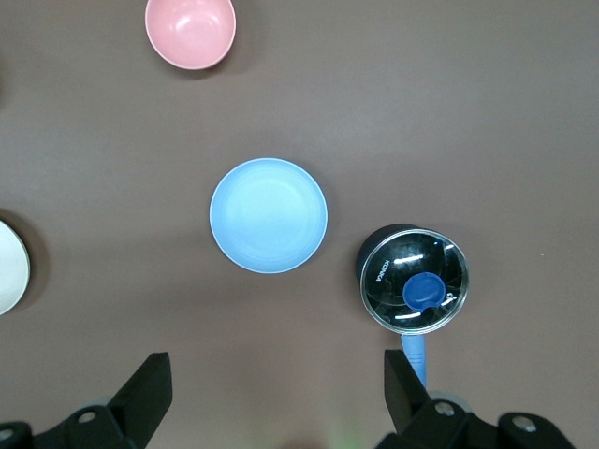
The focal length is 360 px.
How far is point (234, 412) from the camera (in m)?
0.686
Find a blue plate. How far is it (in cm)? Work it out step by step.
Position in the image: (269, 217)
Edges: (210, 216), (327, 216)
Apparent size = 327 − 210 = 117 px
Physical size ≈ 19.9 cm
Distance from the camera = focal length × physical size / apparent size = 360 × 19.9 / 117 = 61.2 cm
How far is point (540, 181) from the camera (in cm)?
61.9
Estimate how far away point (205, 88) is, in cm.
60.3
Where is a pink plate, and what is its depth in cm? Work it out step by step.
Position in the image: (190, 32)
Edges: (148, 34), (234, 34)
Apparent size = 234 − 148 = 86 px
Physical size ≈ 13.1 cm
Distance from the camera = focal length × physical size / apparent size = 360 × 13.1 / 86 = 54.8 cm
